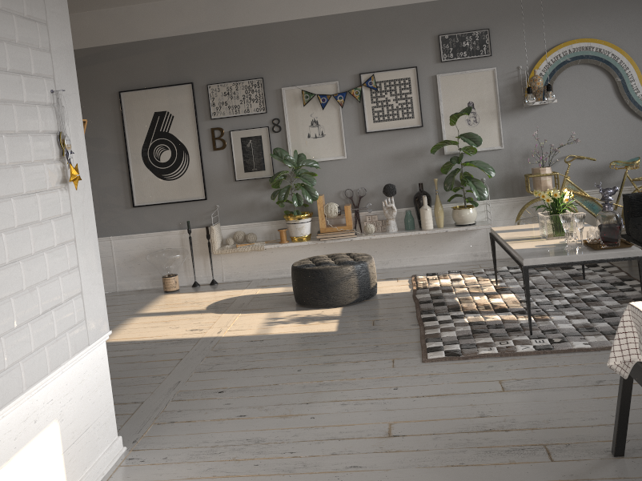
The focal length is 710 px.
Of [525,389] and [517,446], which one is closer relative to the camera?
[517,446]

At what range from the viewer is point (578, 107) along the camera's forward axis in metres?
6.92

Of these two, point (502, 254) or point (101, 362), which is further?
point (502, 254)

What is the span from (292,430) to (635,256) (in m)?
2.40

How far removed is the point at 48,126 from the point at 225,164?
4410 mm

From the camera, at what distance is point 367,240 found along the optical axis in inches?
288

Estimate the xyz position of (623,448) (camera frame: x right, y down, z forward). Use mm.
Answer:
(1211, 828, 2969)

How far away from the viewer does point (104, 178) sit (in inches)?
294

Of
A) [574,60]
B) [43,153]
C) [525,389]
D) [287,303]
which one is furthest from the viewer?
[574,60]

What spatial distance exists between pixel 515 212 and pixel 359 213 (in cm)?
155

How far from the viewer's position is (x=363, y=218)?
728cm

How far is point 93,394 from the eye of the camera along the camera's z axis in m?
3.26

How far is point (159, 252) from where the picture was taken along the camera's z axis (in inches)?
282

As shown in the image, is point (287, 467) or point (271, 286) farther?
point (271, 286)

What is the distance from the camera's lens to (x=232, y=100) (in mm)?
7198

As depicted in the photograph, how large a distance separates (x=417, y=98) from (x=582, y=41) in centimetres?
165

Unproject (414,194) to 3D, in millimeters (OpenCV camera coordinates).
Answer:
(944, -465, 7201)

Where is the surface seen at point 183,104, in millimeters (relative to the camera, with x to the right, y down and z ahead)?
(-1432, -1416, 7253)

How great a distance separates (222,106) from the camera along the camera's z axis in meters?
7.22

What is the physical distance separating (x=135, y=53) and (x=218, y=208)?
185cm

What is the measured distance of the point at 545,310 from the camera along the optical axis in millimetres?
5092

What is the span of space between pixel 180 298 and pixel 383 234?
6.80ft

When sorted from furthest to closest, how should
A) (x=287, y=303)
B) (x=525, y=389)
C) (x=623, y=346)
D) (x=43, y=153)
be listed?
(x=287, y=303) → (x=525, y=389) → (x=43, y=153) → (x=623, y=346)
